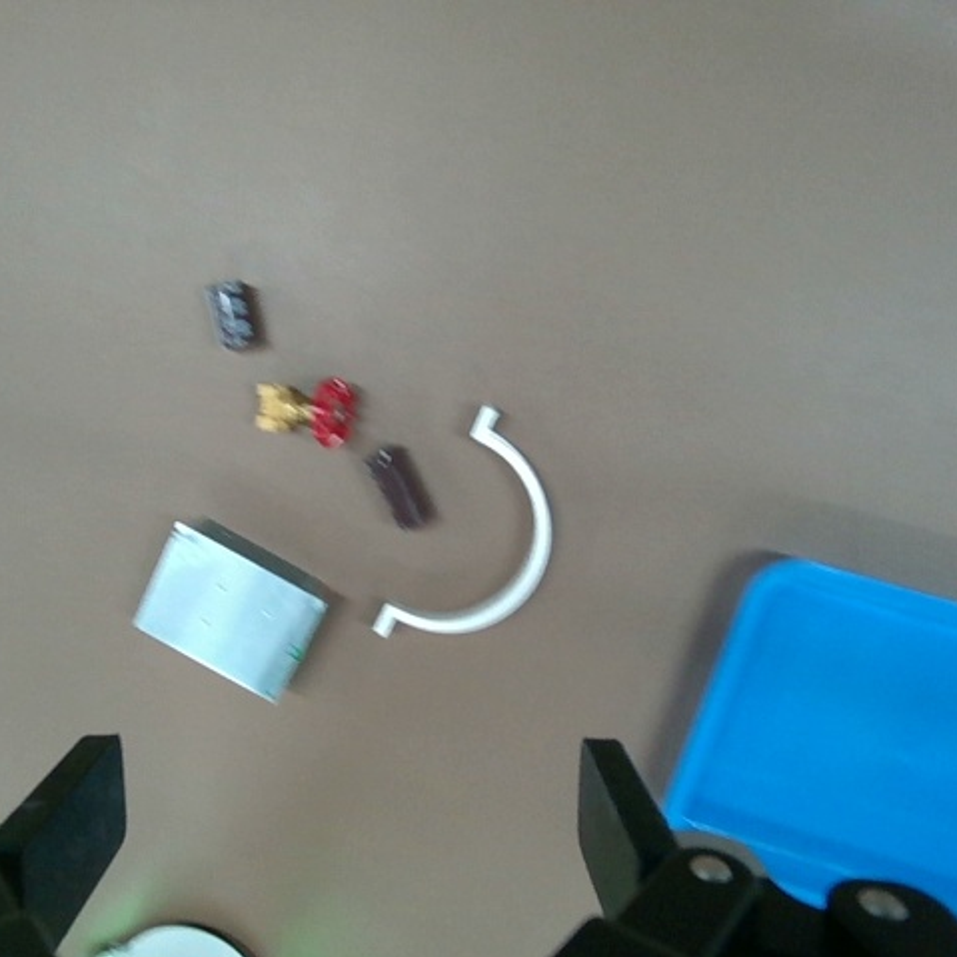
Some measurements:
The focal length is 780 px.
camera-to-red valve distance: 57.0 cm
offset from gripper axis to the red valve: left 3.8 cm / up 9.5 cm
